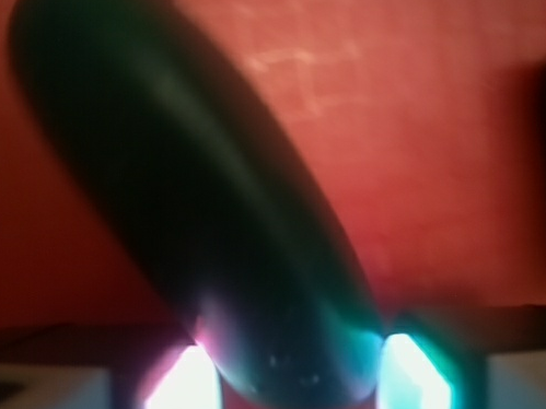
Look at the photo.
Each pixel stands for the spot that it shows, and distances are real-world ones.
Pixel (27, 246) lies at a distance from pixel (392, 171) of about 7.8 cm.
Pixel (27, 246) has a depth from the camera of 7.2 cm.
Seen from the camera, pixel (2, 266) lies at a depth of 7.3 cm.
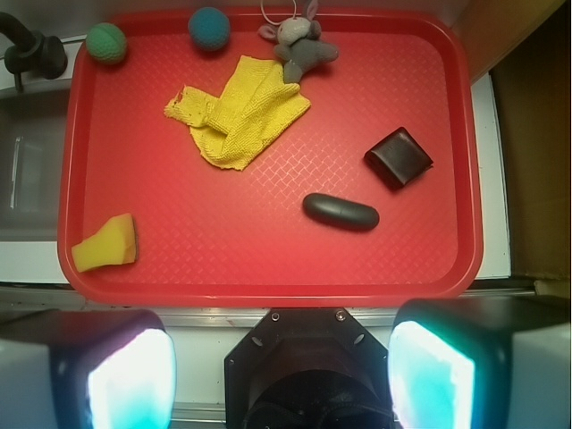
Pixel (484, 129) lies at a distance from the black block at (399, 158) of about 12.2 cm.
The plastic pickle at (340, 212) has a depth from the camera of 28.2 cm.
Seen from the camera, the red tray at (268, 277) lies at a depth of 29.5 cm.
